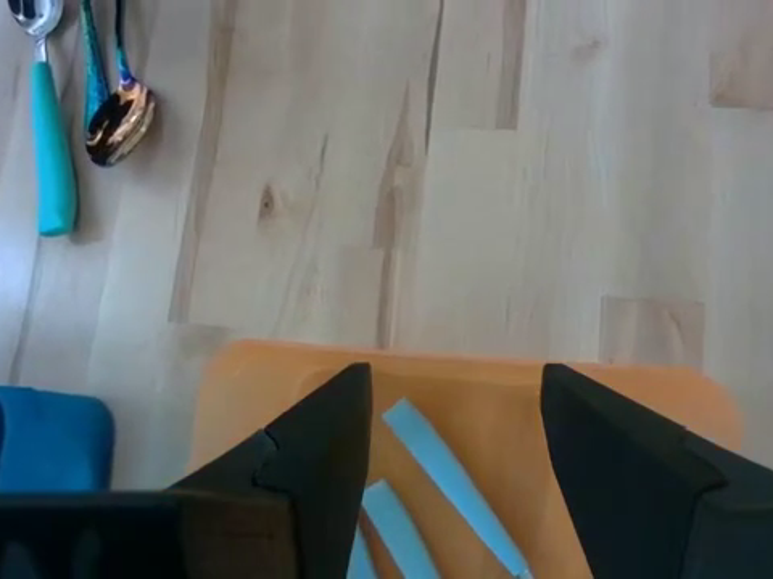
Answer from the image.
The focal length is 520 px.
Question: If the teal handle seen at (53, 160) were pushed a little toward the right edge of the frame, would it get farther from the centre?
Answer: no

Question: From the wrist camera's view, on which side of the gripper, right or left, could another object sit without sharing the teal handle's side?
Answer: right

